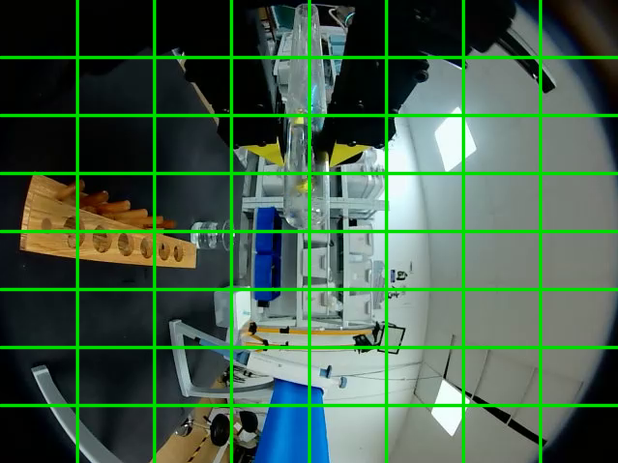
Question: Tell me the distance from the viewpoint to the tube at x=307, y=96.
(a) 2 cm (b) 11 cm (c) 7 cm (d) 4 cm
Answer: (b) 11 cm

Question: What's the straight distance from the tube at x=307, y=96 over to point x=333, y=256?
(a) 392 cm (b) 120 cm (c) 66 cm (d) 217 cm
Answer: (d) 217 cm

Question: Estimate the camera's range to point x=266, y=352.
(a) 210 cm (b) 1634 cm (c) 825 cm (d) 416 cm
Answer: (a) 210 cm

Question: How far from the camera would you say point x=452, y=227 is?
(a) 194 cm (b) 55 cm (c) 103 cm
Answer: (a) 194 cm

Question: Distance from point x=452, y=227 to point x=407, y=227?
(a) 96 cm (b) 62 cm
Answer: (b) 62 cm

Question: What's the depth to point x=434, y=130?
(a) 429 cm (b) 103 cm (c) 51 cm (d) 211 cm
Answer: (d) 211 cm

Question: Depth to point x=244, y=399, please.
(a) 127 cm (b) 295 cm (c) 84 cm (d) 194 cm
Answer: (d) 194 cm

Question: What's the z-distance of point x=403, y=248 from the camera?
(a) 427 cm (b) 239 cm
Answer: (b) 239 cm

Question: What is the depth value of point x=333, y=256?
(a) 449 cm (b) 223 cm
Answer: (b) 223 cm

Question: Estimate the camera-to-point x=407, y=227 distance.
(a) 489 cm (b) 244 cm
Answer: (b) 244 cm

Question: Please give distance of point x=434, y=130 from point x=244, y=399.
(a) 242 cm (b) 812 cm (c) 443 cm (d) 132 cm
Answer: (c) 443 cm

